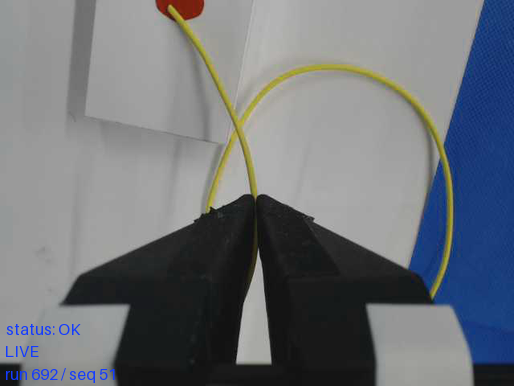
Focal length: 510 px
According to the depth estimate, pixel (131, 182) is 0.215 meters from the camera.
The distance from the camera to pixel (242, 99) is 0.205 meters.
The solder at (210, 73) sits 0.170 meters from the camera.
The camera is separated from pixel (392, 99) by 0.209 meters.
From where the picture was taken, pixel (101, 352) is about 0.062 meters away.
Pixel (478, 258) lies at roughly 0.236 meters from the camera.
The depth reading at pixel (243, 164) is 0.215 meters.
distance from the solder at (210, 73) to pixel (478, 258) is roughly 0.154 meters
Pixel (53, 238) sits 0.221 meters from the camera.
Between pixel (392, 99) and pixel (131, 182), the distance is 0.113 meters.
